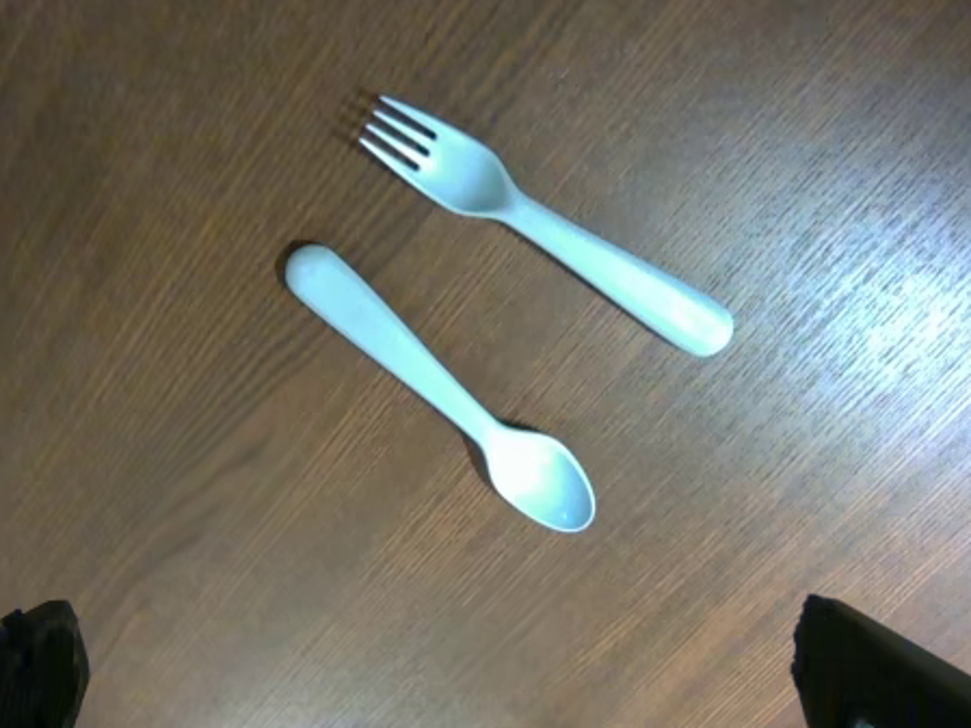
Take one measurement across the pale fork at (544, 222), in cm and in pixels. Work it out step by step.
True span: about 15.9 cm
Endpoints: (370, 119), (730, 334)
Span in pixels = sqrt((730 - 370)^2 + (334 - 119)^2) = 419 px
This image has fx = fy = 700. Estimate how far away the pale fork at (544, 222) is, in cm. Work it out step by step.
Distance = focal length * true span / span in pixels = 700 * 15.9 / 419 = 26.6 cm
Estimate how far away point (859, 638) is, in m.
0.08
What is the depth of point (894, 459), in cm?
30.1
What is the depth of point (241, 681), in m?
0.34
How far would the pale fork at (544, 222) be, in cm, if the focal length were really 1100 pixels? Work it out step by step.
Distance = focal length * true span / span in pixels = 1100 * 15.9 / 419 = 41.7 cm
